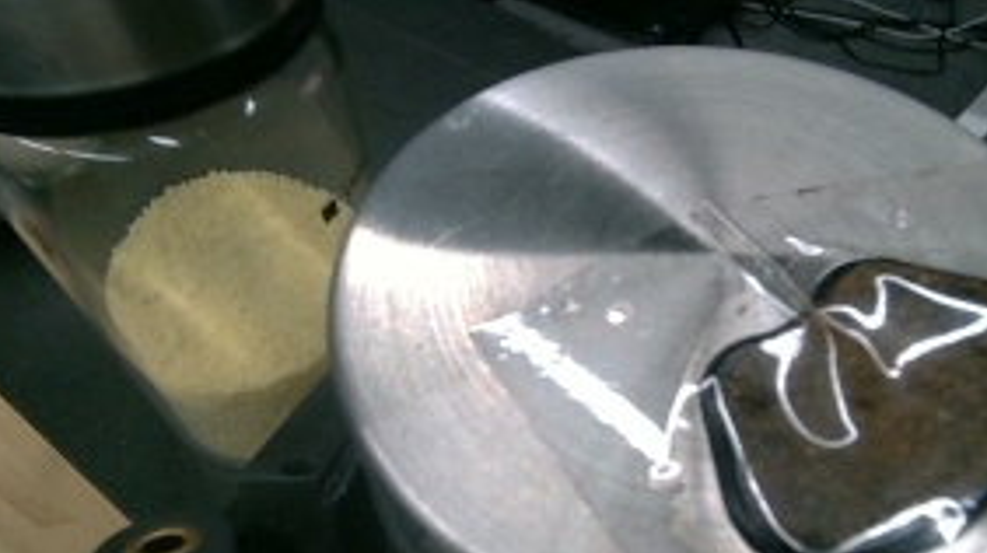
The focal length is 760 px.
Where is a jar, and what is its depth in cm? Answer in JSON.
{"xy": [117, 40], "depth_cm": 9.6}
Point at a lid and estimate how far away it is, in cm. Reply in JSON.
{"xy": [75, 22], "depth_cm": 9.3}
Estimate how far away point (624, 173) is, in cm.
7.5
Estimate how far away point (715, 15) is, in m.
1.874
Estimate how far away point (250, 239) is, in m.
0.124
